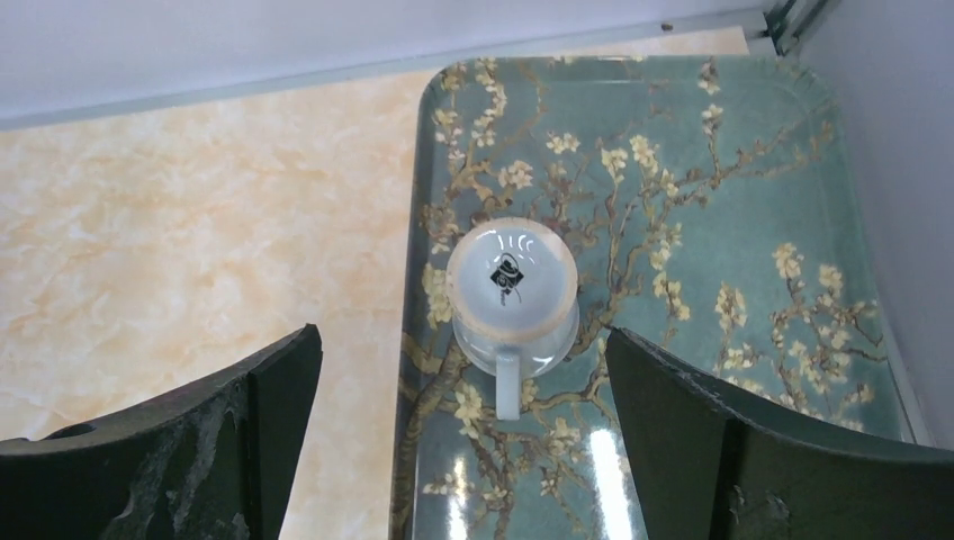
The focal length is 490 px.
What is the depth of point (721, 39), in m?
0.40
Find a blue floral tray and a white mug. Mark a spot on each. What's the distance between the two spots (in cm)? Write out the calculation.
Blue floral tray: pixel (671, 156), depth: about 36.2 cm
White mug: pixel (511, 267), depth: about 24.5 cm
Offset in the image plane: about 15.3 cm
Depth offset = 36.2 - 24.5 = 11.7 cm
Total distance = sqrt(offset in the image plane^2 + depth offset^2) = sqrt(15.3^2 + 11.7^2) = 19.3 cm
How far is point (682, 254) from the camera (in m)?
0.34
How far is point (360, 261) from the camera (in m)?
0.36
